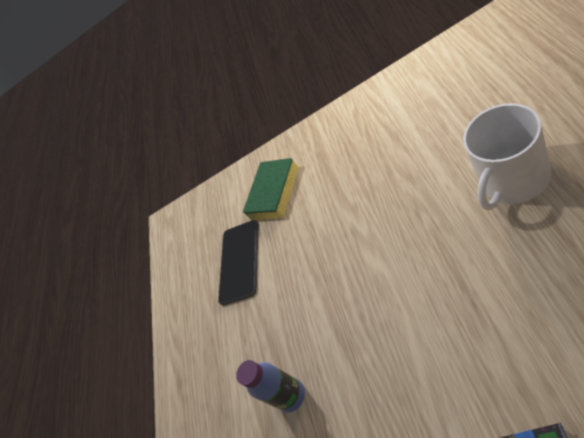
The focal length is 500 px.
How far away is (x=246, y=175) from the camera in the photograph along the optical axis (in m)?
0.970

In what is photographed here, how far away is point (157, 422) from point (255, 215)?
359mm

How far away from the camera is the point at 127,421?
200.1 centimetres

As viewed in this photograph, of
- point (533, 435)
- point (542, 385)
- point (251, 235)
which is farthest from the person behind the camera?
point (251, 235)

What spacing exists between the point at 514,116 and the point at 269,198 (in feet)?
1.331

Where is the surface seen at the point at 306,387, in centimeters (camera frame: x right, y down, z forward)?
(1.9, 22.3, 66.6)

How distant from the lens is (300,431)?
0.637m

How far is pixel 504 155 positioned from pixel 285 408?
1.487 ft

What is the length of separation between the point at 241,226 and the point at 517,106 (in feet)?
1.594

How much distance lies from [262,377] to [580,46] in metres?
0.653

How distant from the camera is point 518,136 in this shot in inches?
26.05

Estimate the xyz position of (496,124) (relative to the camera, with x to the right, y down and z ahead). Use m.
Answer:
(0.270, -0.124, 0.651)

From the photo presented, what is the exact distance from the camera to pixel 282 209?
0.854 metres

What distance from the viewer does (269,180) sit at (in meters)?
0.882

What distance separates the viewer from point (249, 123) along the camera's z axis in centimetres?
265.5

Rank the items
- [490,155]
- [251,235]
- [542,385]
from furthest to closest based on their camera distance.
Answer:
[251,235], [490,155], [542,385]

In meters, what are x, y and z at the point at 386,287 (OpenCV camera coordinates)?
(0.129, 0.093, 0.682)

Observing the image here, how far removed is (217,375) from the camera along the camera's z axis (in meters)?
0.752

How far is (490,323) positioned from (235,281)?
1.331 ft

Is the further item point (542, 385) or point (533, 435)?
point (542, 385)

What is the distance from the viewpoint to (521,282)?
589mm

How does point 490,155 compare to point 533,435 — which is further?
point 490,155
